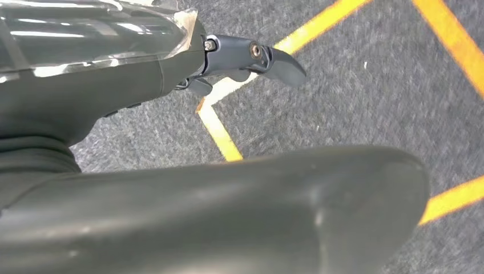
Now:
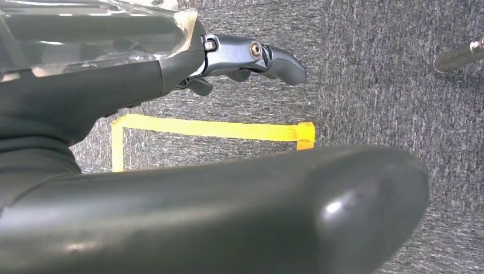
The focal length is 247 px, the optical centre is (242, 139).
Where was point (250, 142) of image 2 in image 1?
hidden
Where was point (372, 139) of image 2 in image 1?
hidden
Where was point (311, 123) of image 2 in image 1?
hidden
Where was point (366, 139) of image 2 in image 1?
hidden
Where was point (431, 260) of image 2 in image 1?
out of view
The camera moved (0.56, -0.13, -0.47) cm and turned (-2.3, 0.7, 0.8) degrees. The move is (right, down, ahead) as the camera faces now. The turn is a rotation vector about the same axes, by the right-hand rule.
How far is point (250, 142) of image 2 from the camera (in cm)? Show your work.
In image 1: hidden, so can't triangulate
Depth by eye ≈ 49.2 cm
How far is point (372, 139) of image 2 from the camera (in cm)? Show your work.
In image 1: hidden, so can't triangulate
Depth by eye ≈ 43.9 cm
